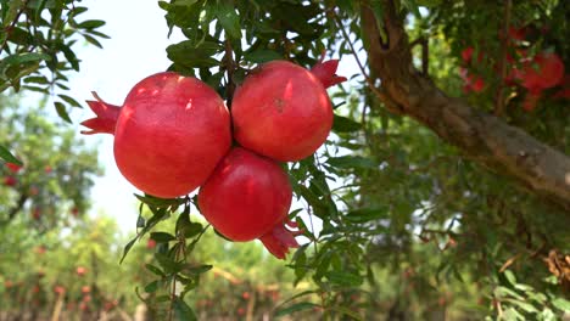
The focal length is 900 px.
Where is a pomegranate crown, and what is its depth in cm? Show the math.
Position in the image: (101, 117)
Opposite edges: (96, 133), (105, 102)
Span in the image = √((105 − 96)² + (133 − 102)²) = 32 px
True span ≈ 2.5 cm
Depth = focal length × true span / span in the image = 900 × 2.5 / 32 = 70.3 cm
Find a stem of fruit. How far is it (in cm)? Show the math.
Position in the image: (229, 71)
Opposite edges: (228, 39), (229, 107)
Span in the image = √((229 − 228)² + (107 − 39)²) = 68 px
True span ≈ 5.4 cm
Depth = focal length × true span / span in the image = 900 × 5.4 / 68 = 71.5 cm
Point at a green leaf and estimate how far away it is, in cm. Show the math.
Position in the image: (194, 54)
Opposite edges: (167, 52), (219, 51)
Span in the image = √((219 − 167)² + (52 − 51)²) = 52 px
True span ≈ 4.1 cm
Depth = focal length × true span / span in the image = 900 × 4.1 / 52 = 71.0 cm
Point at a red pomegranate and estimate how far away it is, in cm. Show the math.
Position in the image: (166, 133)
Opposite edges: (82, 123), (230, 139)
Span in the image = √((230 − 82)² + (139 − 123)²) = 149 px
True span ≈ 10.7 cm
Depth = focal length × true span / span in the image = 900 × 10.7 / 149 = 64.6 cm
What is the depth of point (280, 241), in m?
0.71
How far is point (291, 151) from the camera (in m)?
0.67
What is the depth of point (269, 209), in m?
0.67
